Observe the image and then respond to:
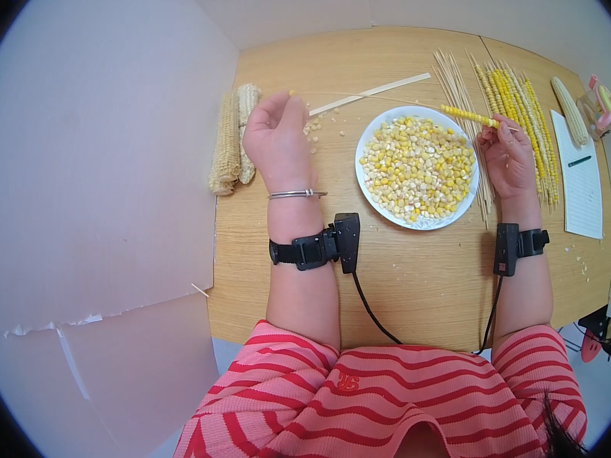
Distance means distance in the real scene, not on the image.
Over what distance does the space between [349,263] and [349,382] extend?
0.469 ft

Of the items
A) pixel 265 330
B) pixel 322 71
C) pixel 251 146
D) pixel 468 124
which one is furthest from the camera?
pixel 322 71

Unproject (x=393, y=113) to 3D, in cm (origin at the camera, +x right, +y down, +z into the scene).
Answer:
(12.9, -17.0, 29.9)

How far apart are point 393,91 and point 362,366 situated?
1.366ft

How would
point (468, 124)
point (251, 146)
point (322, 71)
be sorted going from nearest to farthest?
1. point (251, 146)
2. point (468, 124)
3. point (322, 71)

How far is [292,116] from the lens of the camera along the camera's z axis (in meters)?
0.224

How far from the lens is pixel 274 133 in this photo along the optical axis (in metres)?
0.222

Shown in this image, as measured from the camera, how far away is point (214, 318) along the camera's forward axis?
0.396 metres

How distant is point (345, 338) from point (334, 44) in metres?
0.540

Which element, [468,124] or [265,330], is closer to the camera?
[265,330]

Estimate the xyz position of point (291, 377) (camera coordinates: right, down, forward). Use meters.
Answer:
(-0.014, 0.139, 0.189)

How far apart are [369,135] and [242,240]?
26.2 cm

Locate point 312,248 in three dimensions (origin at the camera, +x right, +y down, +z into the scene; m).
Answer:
(0.007, 0.021, 0.252)

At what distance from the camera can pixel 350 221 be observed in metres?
0.265

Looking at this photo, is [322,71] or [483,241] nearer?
[483,241]

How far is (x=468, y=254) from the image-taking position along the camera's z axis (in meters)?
0.288

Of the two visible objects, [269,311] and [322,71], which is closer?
[269,311]

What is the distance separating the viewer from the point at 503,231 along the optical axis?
216 millimetres

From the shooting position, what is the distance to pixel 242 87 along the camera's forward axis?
36.4 cm

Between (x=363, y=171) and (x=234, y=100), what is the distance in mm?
251

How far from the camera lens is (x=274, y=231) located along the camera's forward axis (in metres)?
0.256

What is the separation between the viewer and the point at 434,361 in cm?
23.1

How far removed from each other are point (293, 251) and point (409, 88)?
33.3 centimetres
